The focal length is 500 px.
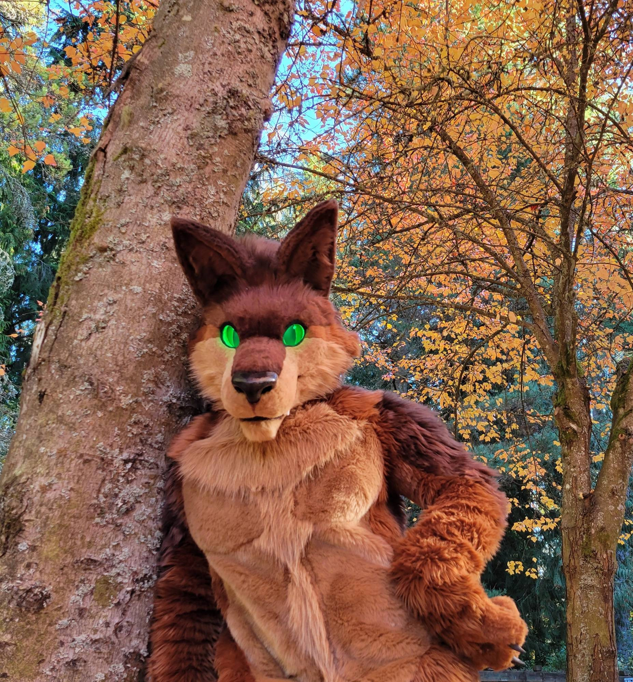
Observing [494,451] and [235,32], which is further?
[494,451]

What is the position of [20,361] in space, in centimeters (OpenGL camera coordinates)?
(-710, -50, -1191)

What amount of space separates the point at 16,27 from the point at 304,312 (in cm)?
533

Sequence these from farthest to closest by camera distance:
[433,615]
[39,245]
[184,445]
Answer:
[39,245] → [184,445] → [433,615]

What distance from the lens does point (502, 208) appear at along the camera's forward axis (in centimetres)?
414

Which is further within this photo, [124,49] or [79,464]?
[124,49]

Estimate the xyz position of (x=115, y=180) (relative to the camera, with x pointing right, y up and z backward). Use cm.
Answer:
(-58, 46, -142)

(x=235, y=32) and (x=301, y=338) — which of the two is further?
(x=235, y=32)

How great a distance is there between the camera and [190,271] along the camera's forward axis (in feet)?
4.17

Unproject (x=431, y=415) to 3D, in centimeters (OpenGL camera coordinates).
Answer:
(31, -20, -133)

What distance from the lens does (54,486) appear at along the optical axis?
3.63 ft

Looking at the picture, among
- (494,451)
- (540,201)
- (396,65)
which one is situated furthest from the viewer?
(494,451)

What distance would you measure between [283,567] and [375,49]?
182 inches

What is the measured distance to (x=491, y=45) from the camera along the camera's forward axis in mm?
3551

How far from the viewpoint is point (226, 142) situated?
1.55m

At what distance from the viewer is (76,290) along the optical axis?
1297 mm

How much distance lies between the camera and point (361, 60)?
4395 millimetres

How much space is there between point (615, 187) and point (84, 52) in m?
5.43

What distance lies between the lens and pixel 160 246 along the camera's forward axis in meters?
1.37

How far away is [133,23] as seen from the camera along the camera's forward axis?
3.88 meters

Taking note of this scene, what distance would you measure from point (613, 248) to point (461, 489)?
181 inches

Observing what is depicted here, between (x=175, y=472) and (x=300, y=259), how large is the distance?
62 centimetres

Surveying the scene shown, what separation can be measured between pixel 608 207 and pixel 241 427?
4786 mm
